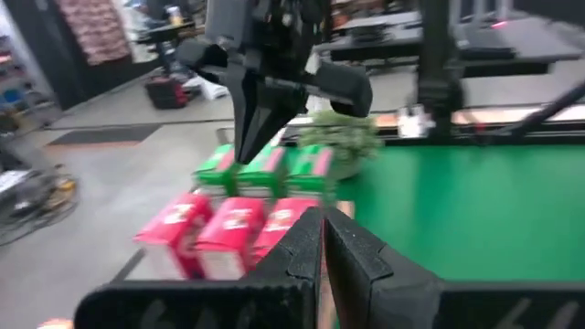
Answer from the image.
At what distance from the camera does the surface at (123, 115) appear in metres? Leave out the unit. 3.98
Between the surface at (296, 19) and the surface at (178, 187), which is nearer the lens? surface at (296, 19)
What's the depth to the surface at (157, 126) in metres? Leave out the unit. 3.42
